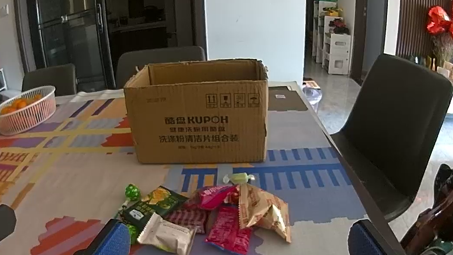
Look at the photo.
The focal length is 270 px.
Which object, the open cardboard box at (197, 121) or the tan crinkled bag at (264, 209), has more distance to the camera? -> The open cardboard box
How wide is the open cardboard box at (197, 121), so I know how far to open the claw, in meters? Roughly is fine. -> 0.23 metres
What's the z-distance of the white pouch at (169, 235) from the camera, in meters? Roughly is fine. -> 0.29 metres
What's the camera depth reading for the pink packet at (229, 231), in meters? Roughly is fine. -> 0.31 metres
